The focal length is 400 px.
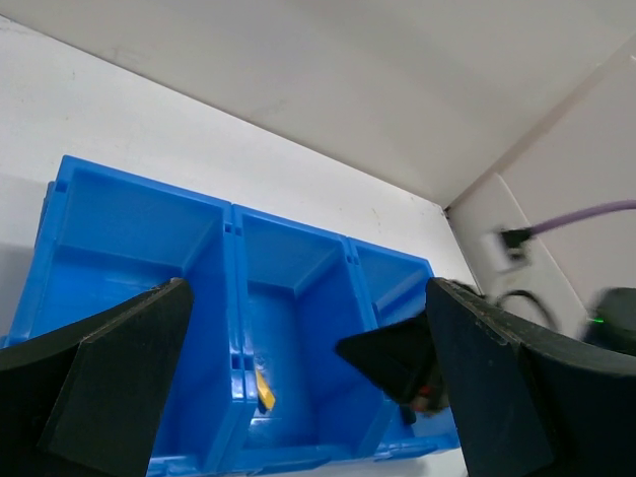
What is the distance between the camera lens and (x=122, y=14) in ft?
1.835

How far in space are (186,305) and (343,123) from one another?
0.679 metres

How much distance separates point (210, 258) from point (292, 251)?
110mm

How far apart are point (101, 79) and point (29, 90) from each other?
105mm

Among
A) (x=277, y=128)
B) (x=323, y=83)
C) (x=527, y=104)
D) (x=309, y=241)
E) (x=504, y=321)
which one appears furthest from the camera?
(x=527, y=104)

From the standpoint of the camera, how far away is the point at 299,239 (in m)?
0.455

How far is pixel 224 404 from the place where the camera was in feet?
0.954

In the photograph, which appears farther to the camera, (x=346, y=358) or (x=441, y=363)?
(x=346, y=358)

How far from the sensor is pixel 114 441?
97 mm

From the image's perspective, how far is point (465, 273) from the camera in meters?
0.861

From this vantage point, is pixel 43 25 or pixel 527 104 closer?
pixel 43 25

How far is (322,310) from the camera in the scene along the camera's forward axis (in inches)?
18.78

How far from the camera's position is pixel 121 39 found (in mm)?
583

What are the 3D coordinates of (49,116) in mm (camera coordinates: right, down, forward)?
(-327, -149, 481)

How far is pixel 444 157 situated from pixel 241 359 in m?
0.735

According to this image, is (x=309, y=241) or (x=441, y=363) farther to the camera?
(x=309, y=241)

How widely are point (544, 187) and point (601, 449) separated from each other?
91.7cm

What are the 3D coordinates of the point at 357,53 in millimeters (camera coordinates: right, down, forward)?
(67, -313, 670)

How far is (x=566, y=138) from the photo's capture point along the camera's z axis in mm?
832

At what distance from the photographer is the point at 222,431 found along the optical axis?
0.290 metres

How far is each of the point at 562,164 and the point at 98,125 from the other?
33.80 inches

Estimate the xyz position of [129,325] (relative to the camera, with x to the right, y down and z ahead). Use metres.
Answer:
(-0.050, 0.023, 0.105)

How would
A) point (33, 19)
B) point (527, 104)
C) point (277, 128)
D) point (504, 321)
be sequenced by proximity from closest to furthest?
point (504, 321) → point (33, 19) → point (277, 128) → point (527, 104)
